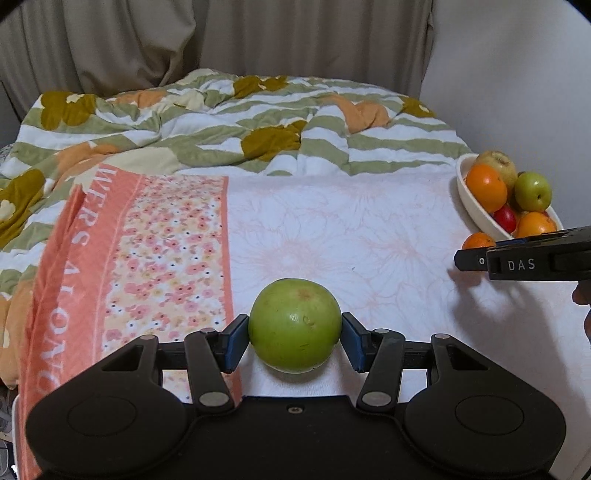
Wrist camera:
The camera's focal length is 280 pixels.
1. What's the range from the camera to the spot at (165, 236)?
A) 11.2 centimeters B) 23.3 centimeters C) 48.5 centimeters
B
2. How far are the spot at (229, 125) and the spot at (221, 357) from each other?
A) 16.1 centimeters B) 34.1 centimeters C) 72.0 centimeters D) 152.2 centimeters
C
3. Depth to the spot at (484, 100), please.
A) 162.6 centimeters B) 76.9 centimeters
B
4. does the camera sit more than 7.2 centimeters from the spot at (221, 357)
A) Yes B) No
A
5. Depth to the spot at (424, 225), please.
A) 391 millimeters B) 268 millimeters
B
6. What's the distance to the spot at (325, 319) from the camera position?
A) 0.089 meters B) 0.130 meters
B
